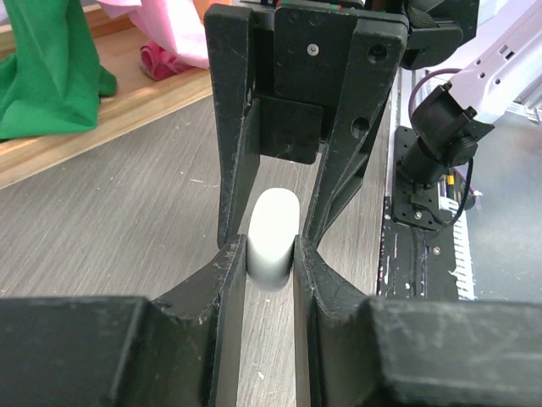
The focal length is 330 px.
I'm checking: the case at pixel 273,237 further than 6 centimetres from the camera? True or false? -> True
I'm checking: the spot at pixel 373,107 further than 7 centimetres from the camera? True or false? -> True
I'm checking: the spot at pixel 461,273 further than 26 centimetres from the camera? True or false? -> True
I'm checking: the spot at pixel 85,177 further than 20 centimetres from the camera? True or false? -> True
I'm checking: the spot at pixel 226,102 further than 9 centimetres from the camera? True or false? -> True
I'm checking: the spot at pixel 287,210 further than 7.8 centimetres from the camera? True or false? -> True
